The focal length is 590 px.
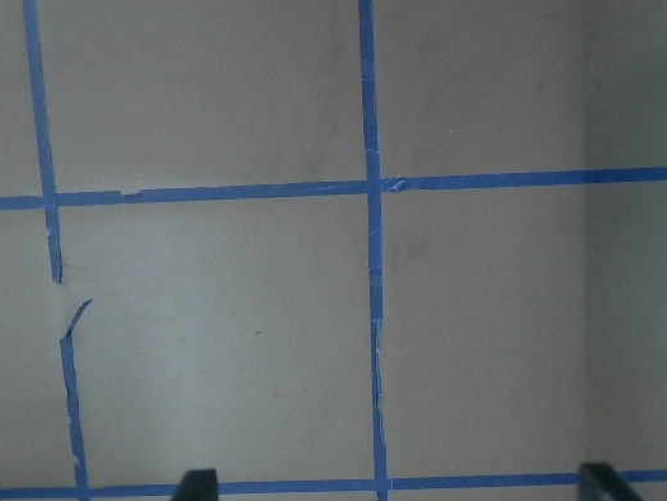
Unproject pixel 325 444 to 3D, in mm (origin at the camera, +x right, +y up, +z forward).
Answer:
(-6, -156, 473)

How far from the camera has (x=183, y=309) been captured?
46.4 cm

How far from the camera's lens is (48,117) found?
0.449m

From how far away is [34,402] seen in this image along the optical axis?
1.579 ft

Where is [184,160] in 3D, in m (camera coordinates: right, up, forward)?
(-0.111, 0.067, 0.448)

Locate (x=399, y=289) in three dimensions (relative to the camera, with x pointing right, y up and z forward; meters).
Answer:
(0.051, -0.030, 0.453)

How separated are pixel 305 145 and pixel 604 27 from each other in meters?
0.229

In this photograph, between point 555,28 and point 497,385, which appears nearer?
point 555,28

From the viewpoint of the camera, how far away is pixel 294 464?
0.477 metres

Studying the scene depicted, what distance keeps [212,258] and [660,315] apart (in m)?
0.346

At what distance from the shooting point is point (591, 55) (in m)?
0.422

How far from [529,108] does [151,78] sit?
0.908ft

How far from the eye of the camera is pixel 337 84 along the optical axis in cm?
43.4

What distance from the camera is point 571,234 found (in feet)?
1.443

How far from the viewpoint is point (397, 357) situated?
1.510 feet

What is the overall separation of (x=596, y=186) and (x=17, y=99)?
43.5cm

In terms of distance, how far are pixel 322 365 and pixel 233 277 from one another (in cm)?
9.8

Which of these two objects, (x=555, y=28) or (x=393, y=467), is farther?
(x=393, y=467)

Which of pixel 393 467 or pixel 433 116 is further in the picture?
pixel 393 467

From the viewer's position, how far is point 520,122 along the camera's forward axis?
1.414 ft

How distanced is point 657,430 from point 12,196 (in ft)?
1.754
